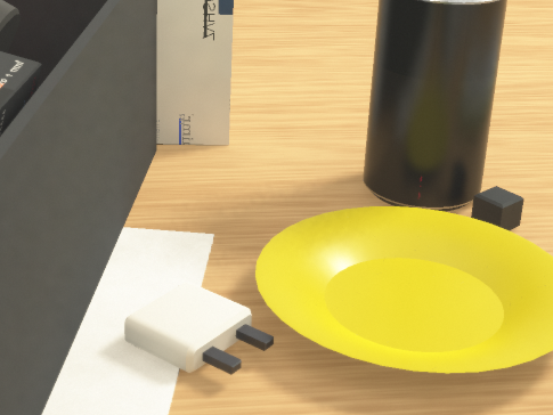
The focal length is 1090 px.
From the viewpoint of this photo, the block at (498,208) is 56.3 centimetres away.
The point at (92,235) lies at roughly 48.4 centimetres from the camera.
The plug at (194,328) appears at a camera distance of 45.0 centimetres.
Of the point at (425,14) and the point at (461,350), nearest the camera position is the point at (461,350).
